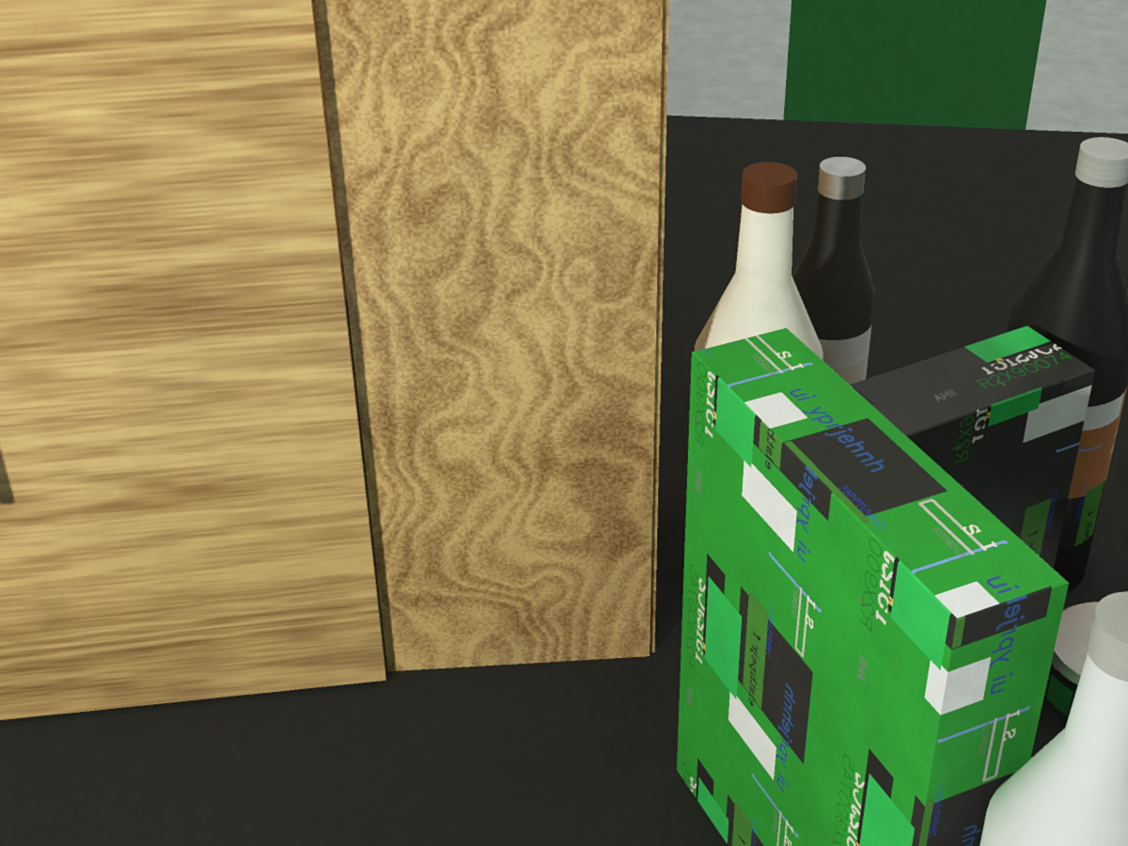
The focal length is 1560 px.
Depth of point x=694, y=482 minus depth of the box at x=845, y=618? No need to be exact. Write numbers in words.
Answer: Eleven centimetres
If I'm looking through this camera, how far away is point x=746, y=805? No need to be exact. Write numbers in words.
Answer: Eighty-two centimetres
So how far away from us is point x=161, y=412 in this picture? No need to be exact. Write numbers in words.
Answer: Eighty-three centimetres
